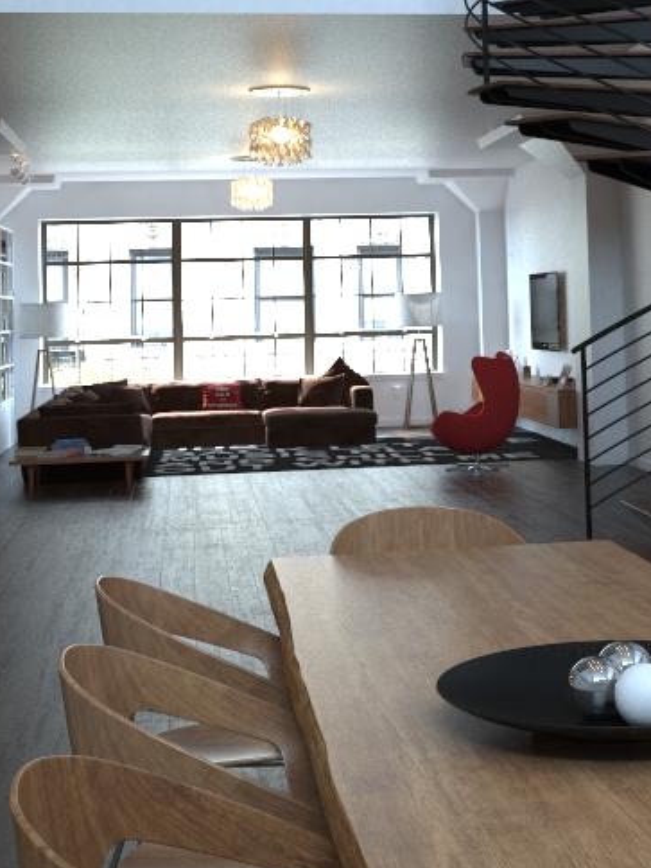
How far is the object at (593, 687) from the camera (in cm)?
256.8
